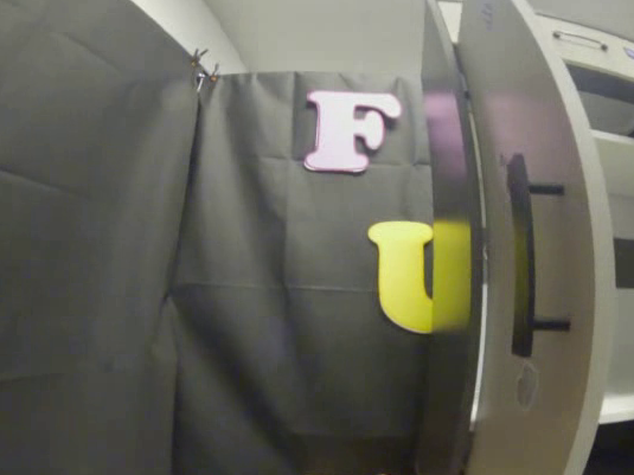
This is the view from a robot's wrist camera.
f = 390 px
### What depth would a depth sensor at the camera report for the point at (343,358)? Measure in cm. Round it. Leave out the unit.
75

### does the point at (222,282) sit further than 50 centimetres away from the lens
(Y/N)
Y

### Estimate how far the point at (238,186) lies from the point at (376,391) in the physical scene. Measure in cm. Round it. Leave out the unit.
61

